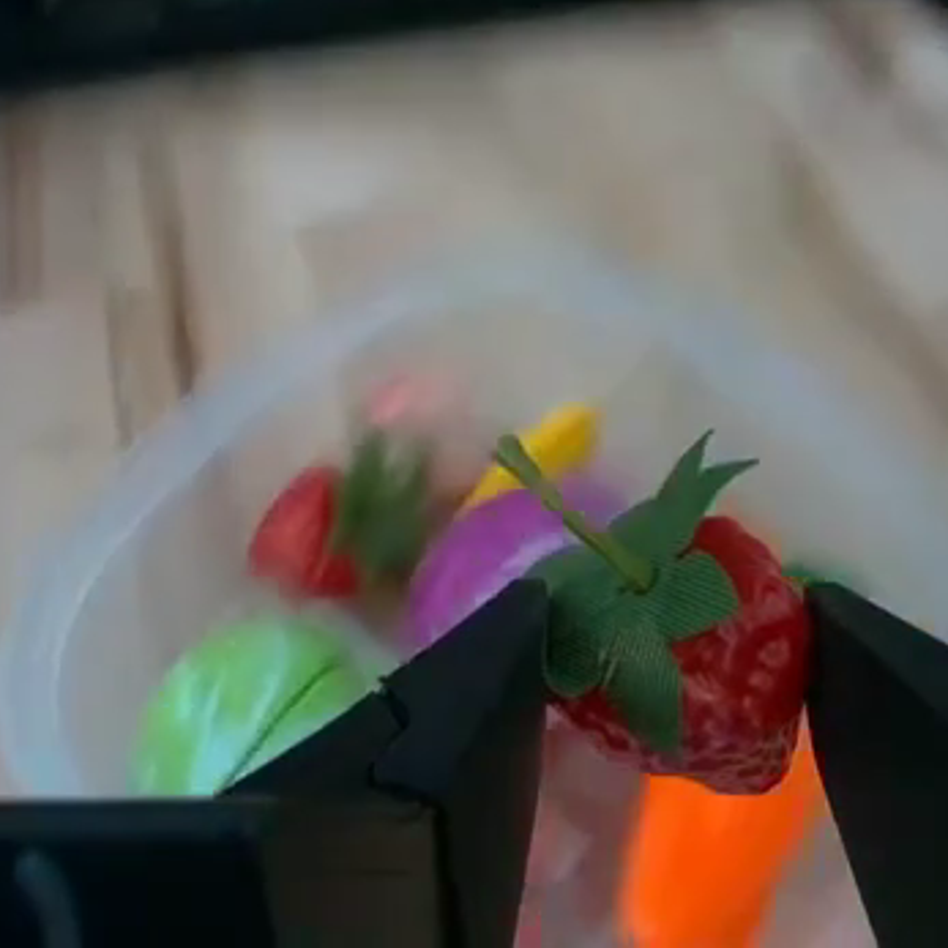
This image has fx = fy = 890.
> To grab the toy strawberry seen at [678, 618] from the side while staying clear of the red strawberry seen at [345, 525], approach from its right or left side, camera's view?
right
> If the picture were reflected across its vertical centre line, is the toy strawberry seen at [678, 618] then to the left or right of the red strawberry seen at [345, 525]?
left
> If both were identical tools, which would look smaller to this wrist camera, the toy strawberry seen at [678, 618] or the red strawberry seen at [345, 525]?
the red strawberry
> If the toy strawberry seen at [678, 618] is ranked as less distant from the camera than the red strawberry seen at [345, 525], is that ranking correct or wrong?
correct
